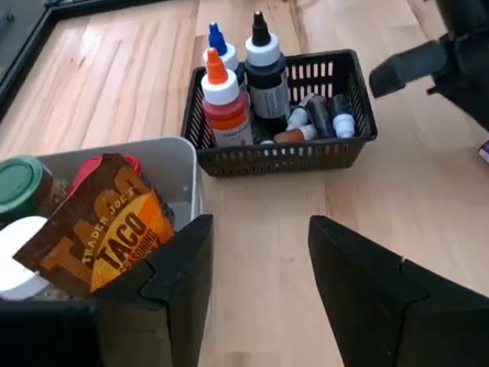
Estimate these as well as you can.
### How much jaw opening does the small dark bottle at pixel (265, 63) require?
about 1.2 in

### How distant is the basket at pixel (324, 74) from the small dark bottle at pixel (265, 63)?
about 3.1 in

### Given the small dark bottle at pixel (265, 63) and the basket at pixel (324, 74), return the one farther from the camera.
the basket

